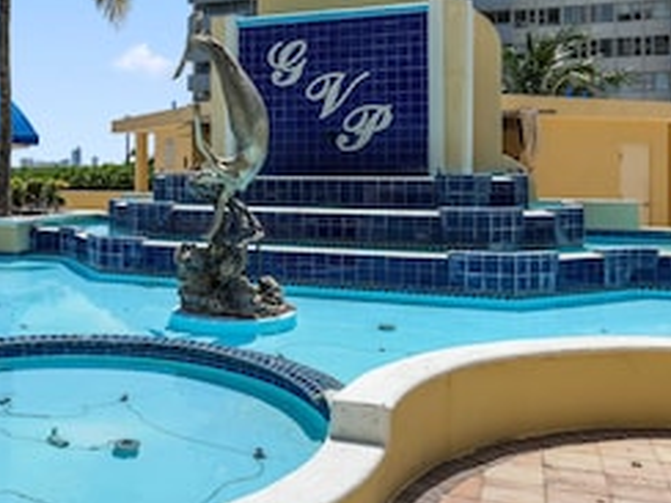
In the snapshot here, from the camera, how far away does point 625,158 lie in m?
22.8

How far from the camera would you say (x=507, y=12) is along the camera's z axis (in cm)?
6156

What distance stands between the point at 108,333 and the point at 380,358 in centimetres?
288

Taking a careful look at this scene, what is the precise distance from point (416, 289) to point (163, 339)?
4.59m

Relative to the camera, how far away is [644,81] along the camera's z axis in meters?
60.4

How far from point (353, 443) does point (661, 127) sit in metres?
20.0

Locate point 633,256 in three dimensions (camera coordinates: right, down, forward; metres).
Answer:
(4.01, 0.00, 12.56)

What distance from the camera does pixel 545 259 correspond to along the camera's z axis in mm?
11792

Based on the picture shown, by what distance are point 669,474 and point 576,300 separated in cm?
533

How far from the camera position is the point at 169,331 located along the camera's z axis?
9.07 m

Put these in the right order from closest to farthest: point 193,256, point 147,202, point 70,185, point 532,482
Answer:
point 532,482, point 193,256, point 147,202, point 70,185

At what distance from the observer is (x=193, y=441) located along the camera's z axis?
607 centimetres

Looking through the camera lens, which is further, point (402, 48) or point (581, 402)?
point (402, 48)

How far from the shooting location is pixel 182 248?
10.1 meters

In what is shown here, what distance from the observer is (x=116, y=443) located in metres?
5.88

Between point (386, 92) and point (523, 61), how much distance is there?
21.9 meters

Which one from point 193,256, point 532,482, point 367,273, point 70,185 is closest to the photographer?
point 532,482

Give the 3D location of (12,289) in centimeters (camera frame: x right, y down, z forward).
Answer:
(-476, 59, 1136)

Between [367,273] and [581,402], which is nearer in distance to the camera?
[581,402]

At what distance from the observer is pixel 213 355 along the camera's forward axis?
7.69 meters

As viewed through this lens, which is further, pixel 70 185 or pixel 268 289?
pixel 70 185

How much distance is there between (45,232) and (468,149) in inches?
325

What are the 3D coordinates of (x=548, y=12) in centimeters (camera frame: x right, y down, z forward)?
(1469, -1736, 6111)
